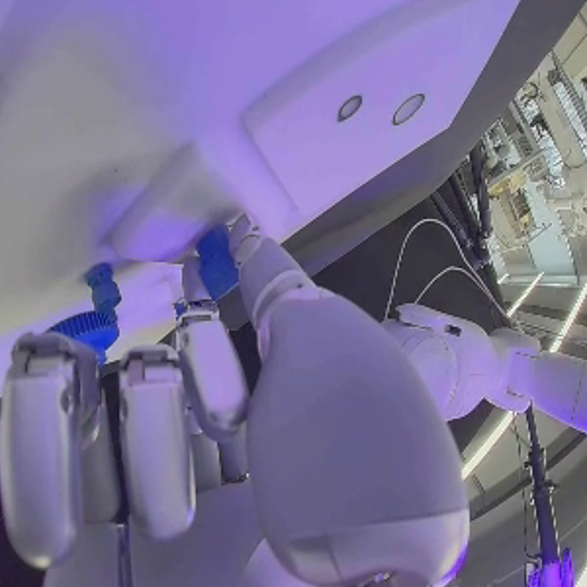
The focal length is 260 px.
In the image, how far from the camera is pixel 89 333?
4.83 inches

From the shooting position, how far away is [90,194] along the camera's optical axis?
6.9 centimetres

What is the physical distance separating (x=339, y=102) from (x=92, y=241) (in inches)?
4.33

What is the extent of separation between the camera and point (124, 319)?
0.573 ft

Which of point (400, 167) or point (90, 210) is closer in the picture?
point (90, 210)

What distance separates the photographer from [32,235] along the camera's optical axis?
60mm

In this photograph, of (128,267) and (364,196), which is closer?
(128,267)

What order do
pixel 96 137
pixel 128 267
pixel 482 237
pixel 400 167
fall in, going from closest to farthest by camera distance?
1. pixel 96 137
2. pixel 128 267
3. pixel 400 167
4. pixel 482 237

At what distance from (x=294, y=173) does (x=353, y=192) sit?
0.397 feet

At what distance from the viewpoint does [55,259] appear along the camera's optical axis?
7.7 centimetres

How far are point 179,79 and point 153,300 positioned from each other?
0.153 metres

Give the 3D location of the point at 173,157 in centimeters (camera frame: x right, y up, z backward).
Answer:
(-4.1, 3.9, -8.2)

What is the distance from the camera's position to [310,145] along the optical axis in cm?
11.7

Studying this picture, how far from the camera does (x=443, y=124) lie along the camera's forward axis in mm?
192

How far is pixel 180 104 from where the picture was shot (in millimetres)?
67

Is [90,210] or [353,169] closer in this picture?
[90,210]

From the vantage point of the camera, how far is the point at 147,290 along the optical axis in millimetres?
162

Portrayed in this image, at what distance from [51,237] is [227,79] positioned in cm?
7.4

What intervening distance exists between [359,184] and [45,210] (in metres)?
0.215

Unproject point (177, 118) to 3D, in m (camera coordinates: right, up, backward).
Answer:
(-0.034, 0.044, -0.070)

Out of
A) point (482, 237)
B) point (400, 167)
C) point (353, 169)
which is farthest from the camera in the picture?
point (482, 237)

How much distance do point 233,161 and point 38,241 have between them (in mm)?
81

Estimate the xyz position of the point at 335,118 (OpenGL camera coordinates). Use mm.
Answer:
(19, 61, -107)
